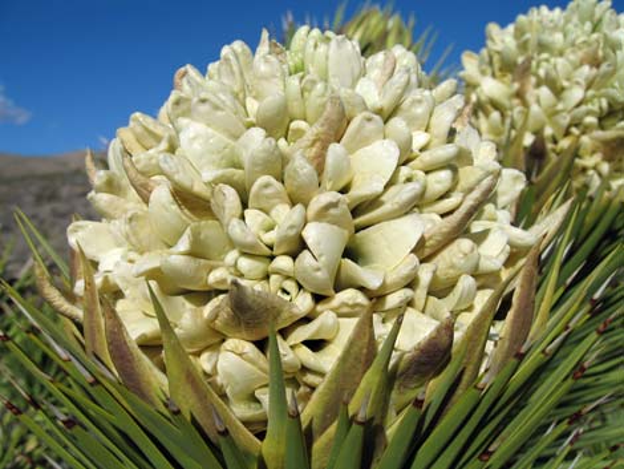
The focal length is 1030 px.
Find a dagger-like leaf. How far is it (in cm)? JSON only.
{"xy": [198, 389], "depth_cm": 45.5}
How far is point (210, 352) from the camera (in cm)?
48.7
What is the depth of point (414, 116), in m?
0.542
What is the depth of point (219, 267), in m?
0.488
